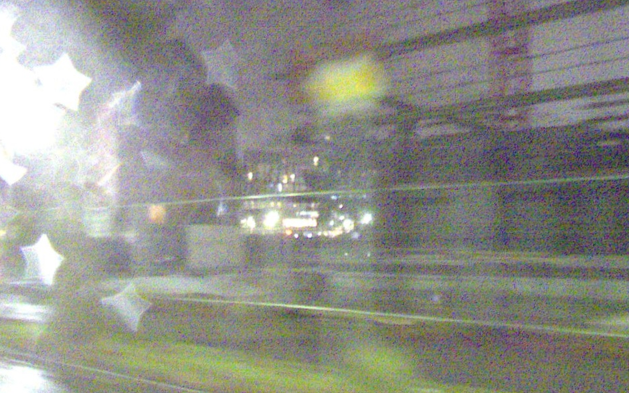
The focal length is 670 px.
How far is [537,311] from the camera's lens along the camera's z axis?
17900 millimetres

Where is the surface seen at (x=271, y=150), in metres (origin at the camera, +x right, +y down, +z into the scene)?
(-1.43, -1.46, 21.82)

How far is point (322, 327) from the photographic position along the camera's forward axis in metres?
9.94

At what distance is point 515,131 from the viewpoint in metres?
18.8

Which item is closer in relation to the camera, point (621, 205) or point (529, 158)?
point (621, 205)

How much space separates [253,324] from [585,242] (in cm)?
1064

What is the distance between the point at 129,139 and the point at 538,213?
2420cm

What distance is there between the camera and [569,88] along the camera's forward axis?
654 inches

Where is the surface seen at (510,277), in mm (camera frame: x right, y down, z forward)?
(5285, 2142, 18446)

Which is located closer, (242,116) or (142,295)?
(142,295)

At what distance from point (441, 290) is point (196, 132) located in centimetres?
2412

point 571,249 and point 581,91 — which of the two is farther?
point 571,249

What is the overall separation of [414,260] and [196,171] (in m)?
23.3

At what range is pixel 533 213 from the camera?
1842 centimetres

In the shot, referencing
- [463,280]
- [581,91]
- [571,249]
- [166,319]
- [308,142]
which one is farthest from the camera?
[308,142]

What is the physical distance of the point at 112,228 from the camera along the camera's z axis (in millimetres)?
35200

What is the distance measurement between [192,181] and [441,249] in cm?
2395

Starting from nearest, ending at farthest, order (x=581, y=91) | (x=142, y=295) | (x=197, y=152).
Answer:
(x=142, y=295)
(x=581, y=91)
(x=197, y=152)

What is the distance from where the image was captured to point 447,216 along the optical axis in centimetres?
1989

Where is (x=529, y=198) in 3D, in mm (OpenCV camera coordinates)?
(5753, 64, 18441)

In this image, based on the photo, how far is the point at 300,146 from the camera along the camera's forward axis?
23.0 meters

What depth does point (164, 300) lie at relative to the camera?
12.4 metres

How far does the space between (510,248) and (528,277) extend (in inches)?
36.1
